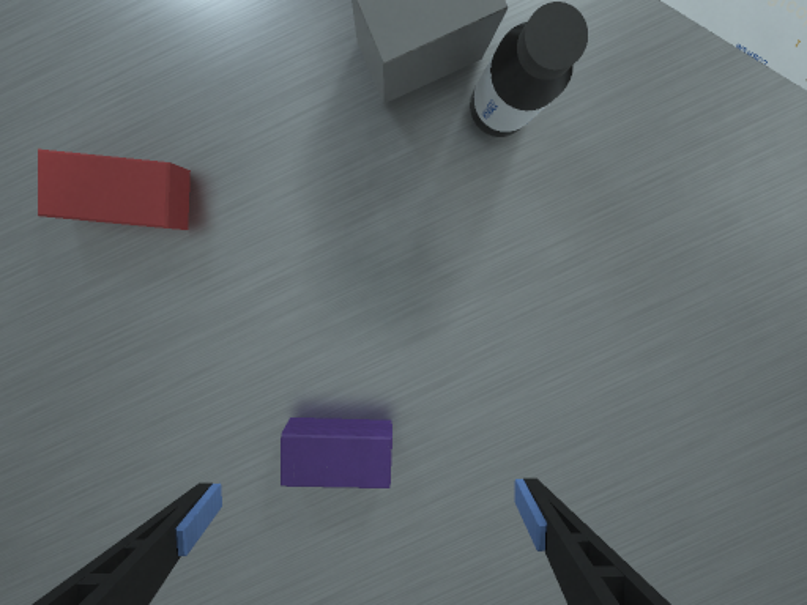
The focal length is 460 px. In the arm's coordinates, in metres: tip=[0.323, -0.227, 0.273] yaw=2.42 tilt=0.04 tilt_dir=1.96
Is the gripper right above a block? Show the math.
Block: at (336, 452)
Where the gripper would land: (378, 339)
Gap right in the picture ~ -0.030 m
Gap up in the picture ~ -0.070 m
Picture right, in the arm's axes = (cos(yaw), sin(yaw)) = (cos(2.42), sin(2.42)) = (-0.751, 0.661)
Picture up, in the arm's axes = (-sin(yaw), cos(yaw)) = (-0.661, -0.751)
Move = gap right * picture right + gap up * picture up = -0.030 * (-0.751, 0.661) + (-0.070) * (-0.661, -0.751) = (0.069, 0.033) m
Target = tip + move = (0.323, -0.227) + (0.069, 0.033) = (0.392, -0.194) m
Distance to move = sqrt(0.069**2 + 0.033**2) = 0.076 m
Lined up (within 0.02 m)? 0.076 >= 0.02, so no
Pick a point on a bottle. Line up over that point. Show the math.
Bottle: at (528, 68)
Where the gripper would land: (378, 339)
Gap right in the picture ~ 0.078 m
Gap up in the picture ~ 0.152 m
Picture right, in the arm's axes = (cos(yaw), sin(yaw)) = (cos(2.42), sin(2.42)) = (-0.751, 0.661)
Picture up, in the arm's axes = (-sin(yaw), cos(yaw)) = (-0.661, -0.751)
Move = gap right * picture right + gap up * picture up = 0.078 * (-0.751, 0.661) + 0.152 * (-0.661, -0.751) = (-0.159, -0.063) m
Target = tip + move = (0.323, -0.227) + (-0.159, -0.063) = (0.164, -0.290) m
Distance to move = sqrt((-0.159)**2 + (-0.063)**2) = 0.171 m
Lined up before the move (within 0.02 m)? 0.171 >= 0.02, so no
